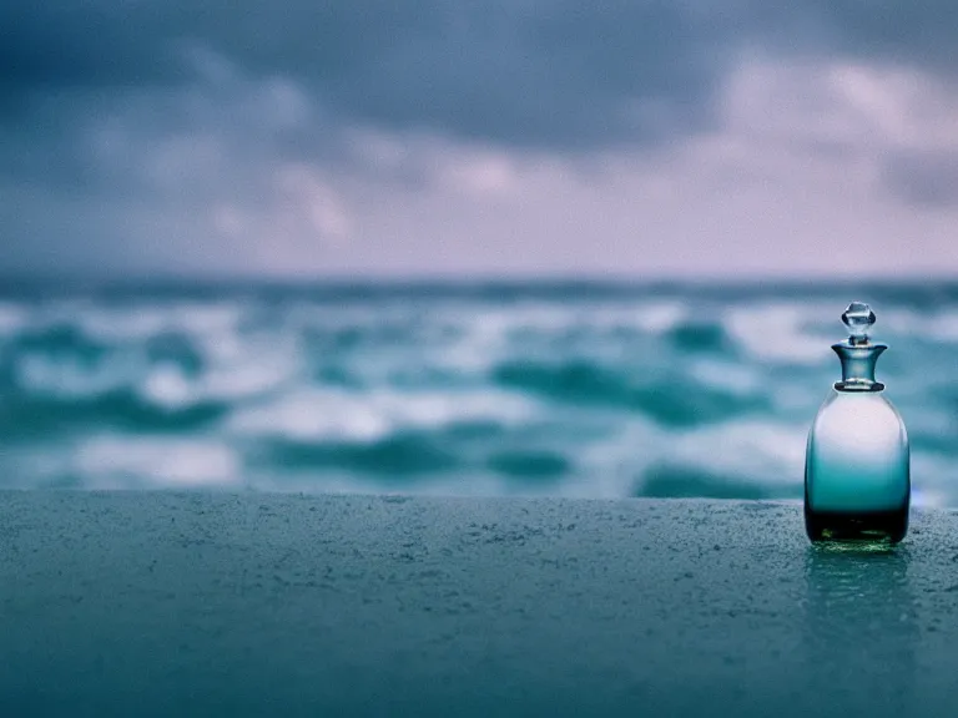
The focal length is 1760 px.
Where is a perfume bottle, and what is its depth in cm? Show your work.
Location: (857, 449)
Edges: (857, 539), (860, 302)
Size in the image = √((860 − 857)² + (539 − 302)²) = 237 px
Physical size ≈ 13.0 cm
Distance = focal length × physical size / size in the image = 1760 × 13.0 / 237 = 96.5 cm
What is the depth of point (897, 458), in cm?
95.5
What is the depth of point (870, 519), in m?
0.97
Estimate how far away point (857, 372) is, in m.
0.97
